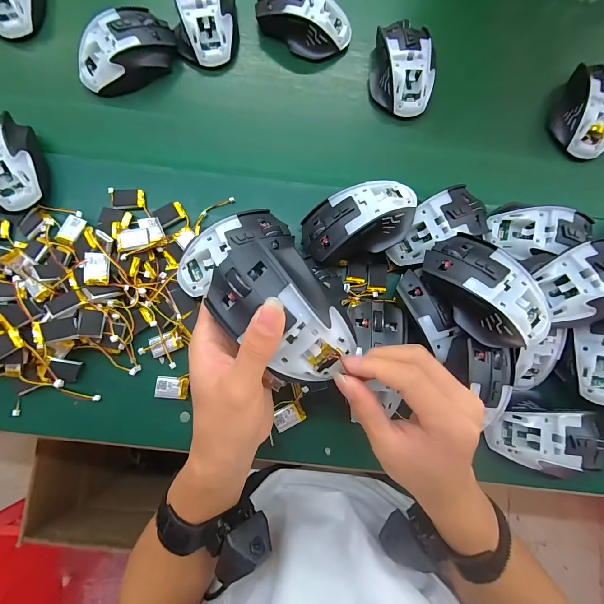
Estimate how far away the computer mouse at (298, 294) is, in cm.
21.8
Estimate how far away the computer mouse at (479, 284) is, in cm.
28.3
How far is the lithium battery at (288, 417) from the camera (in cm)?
31.3
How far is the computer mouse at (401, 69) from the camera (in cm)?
36.7
